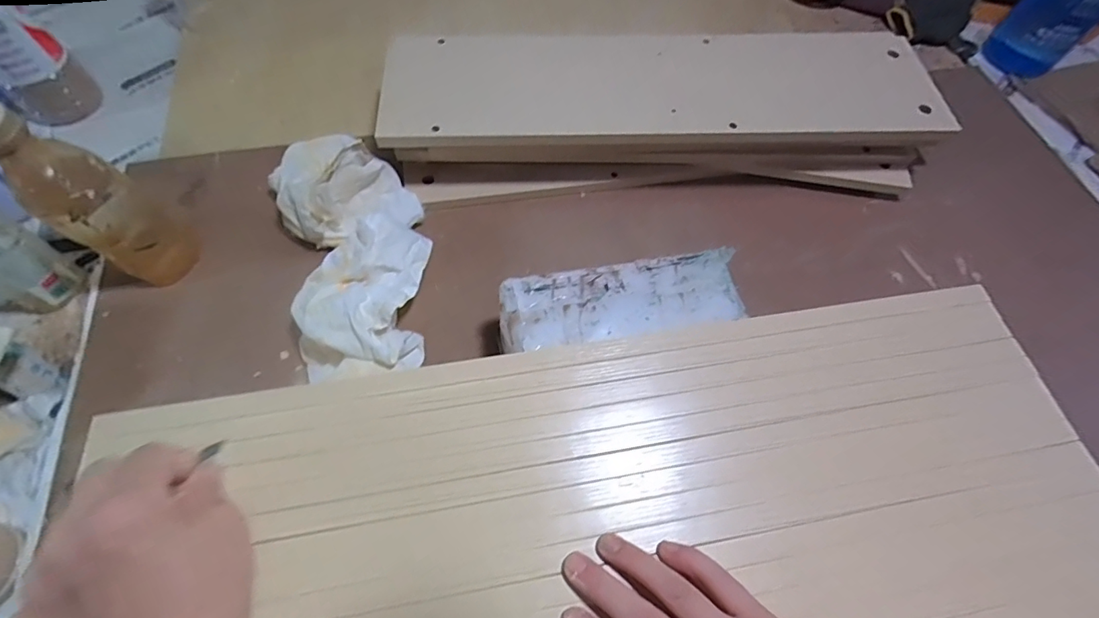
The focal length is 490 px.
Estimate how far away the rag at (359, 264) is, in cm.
52.8
